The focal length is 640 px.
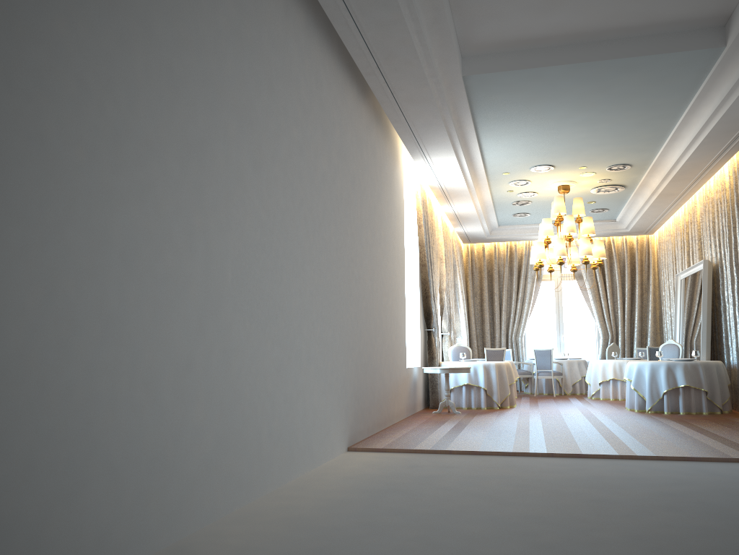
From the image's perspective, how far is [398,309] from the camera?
9.73 metres

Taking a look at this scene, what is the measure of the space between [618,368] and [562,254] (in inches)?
128

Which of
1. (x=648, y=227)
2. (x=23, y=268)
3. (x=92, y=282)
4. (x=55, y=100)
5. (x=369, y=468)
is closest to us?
(x=23, y=268)

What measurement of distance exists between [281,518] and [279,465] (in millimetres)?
979

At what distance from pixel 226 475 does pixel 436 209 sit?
10.5 m

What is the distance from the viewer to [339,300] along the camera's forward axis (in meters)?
6.68

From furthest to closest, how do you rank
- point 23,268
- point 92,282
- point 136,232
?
point 136,232
point 92,282
point 23,268

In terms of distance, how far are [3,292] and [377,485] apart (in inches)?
131

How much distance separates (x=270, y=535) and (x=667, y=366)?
8.69 metres

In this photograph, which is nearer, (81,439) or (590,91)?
(81,439)

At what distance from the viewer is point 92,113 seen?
2932 millimetres

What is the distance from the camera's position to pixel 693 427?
8.36 m

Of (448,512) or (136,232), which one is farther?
(448,512)

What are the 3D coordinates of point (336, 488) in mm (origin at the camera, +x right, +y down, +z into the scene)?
(-250, 1603, 4878)

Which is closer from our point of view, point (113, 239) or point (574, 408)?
point (113, 239)

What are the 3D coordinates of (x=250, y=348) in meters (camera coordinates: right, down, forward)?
(-0.84, 0.50, 4.50)

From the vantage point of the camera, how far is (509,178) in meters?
12.3

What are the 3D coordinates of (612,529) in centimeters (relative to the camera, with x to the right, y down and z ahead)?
(139, 144, 367)

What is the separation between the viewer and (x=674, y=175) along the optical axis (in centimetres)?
1122

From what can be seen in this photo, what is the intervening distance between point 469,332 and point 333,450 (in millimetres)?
11729

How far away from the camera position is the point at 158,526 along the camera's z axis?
10.9ft

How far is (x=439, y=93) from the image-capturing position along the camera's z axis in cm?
778

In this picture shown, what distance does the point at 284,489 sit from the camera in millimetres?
4839
